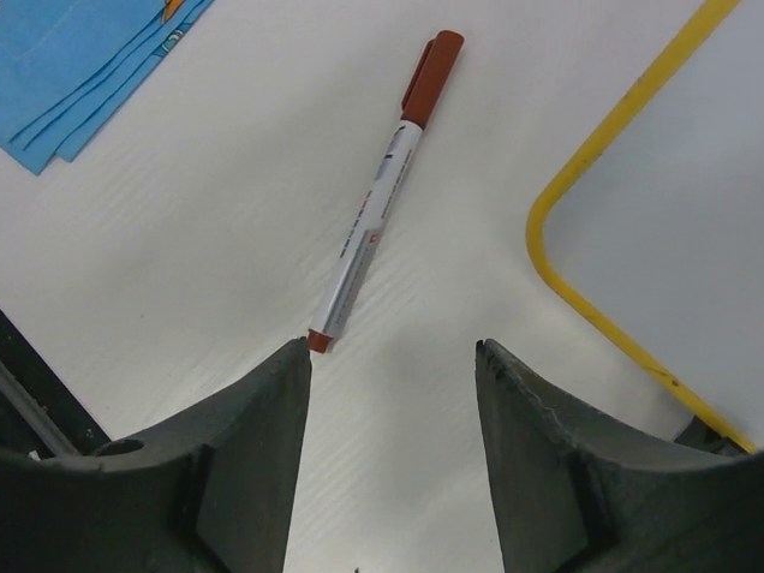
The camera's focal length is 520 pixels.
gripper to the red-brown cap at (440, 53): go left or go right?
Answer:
right
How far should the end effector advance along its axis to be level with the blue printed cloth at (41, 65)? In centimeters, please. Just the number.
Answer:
13.8
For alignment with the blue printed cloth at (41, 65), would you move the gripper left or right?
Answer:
left
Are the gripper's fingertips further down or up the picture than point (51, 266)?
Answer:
down
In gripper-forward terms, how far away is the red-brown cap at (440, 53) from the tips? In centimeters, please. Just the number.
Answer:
12.8
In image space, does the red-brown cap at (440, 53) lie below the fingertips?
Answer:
no
